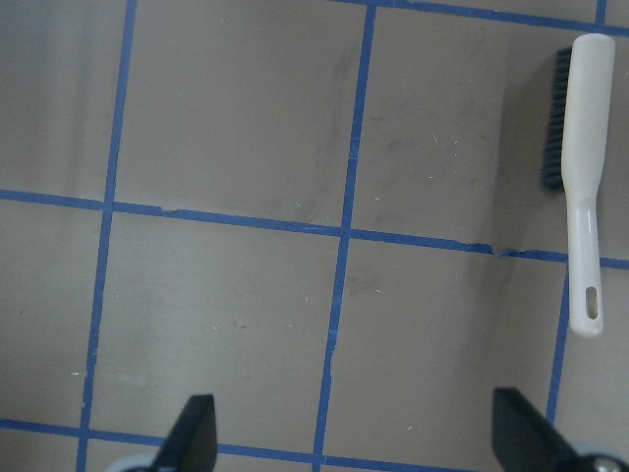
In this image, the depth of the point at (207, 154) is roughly 0.466 meters.
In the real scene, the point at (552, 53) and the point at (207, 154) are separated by 0.367 meters, point to point.
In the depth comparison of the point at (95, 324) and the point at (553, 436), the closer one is the point at (553, 436).
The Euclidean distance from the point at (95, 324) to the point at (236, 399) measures 0.165 meters.
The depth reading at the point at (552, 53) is 0.464 meters.
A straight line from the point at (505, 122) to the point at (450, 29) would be 0.109 meters long.
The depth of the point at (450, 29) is 0.463 meters.
